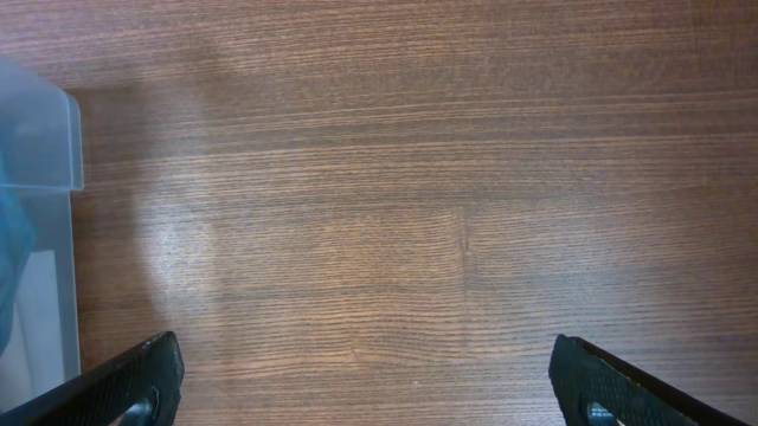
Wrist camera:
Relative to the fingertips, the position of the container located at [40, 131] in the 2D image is higher.
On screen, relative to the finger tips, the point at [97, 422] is lower.
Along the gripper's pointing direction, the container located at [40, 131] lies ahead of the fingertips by 6.1 inches.
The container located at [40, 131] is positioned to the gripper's left.
